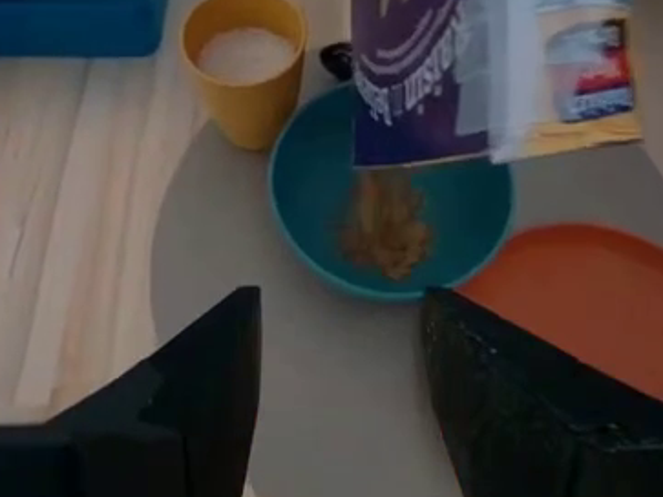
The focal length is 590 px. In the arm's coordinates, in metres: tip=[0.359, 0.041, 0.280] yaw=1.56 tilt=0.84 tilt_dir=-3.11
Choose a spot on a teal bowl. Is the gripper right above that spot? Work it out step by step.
Teal bowl: at (466, 189)
Going straight down, the gripper lands at: (338, 468)
Gap right in the picture ~ 0.089 m
Gap up in the picture ~ 0.166 m
Picture right, in the arm's axes = (cos(yaw), sin(yaw)) = (cos(1.56), sin(1.56)) = (0.011, 1.000)
Picture up, in the arm's axes = (-sin(yaw), cos(yaw)) = (-1.000, 0.011)
Move = gap right * picture right + gap up * picture up = 0.089 * (0.011, 1.000) + 0.166 * (-1.000, 0.011) = (-0.165, 0.091) m
New position = tip + move = (0.359, 0.041) + (-0.165, 0.091) = (0.194, 0.132) m
Length of the move = sqrt((-0.165)**2 + 0.091**2) = 0.188 m
Lined up (within 0.02 m)? 0.188 >= 0.02, so no
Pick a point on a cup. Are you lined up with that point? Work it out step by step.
Cup: at (251, 108)
Going straight down, the gripper lands at: (338, 468)
Gap right in the picture ~ -0.050 m
Gap up in the picture ~ 0.204 m
Picture right, in the arm's axes = (cos(yaw), sin(yaw)) = (cos(1.56), sin(1.56)) = (0.011, 1.000)
Picture up, in the arm's axes = (-sin(yaw), cos(yaw)) = (-1.000, 0.011)
Move = gap right * picture right + gap up * picture up = -0.050 * (0.011, 1.000) + 0.204 * (-1.000, 0.011) = (-0.205, -0.048) m
New position = tip + move = (0.359, 0.041) + (-0.205, -0.048) = (0.154, -0.007) m
Length of the move = sqrt((-0.205)**2 + (-0.048)**2) = 0.211 m
Lined up (within 0.02 m)? 0.211 >= 0.02, so no
